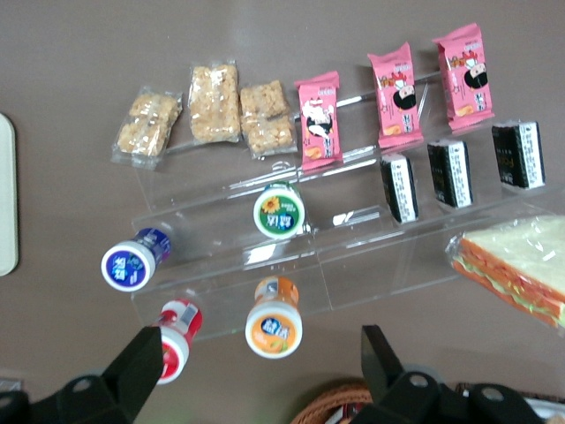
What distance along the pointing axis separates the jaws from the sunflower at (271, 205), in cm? About 21.6 cm.
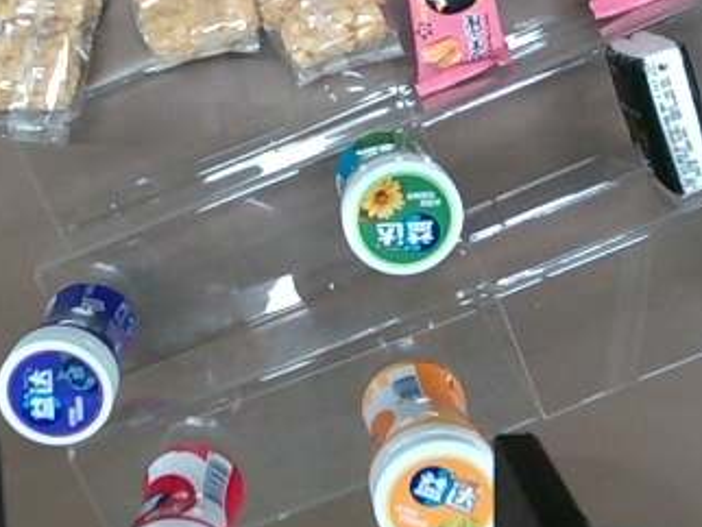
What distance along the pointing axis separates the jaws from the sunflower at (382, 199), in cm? About 23.1 cm.
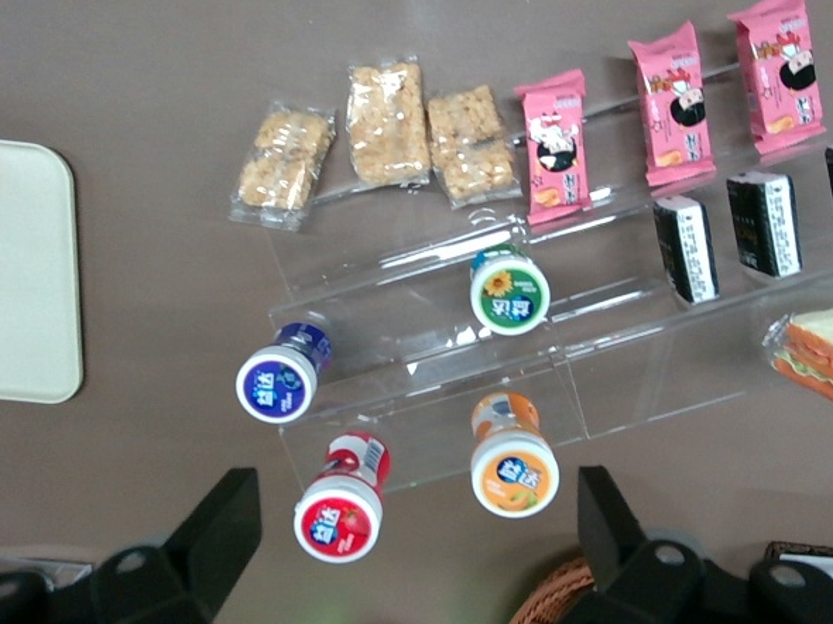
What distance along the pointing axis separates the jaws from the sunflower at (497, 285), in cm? About 23.0 cm.
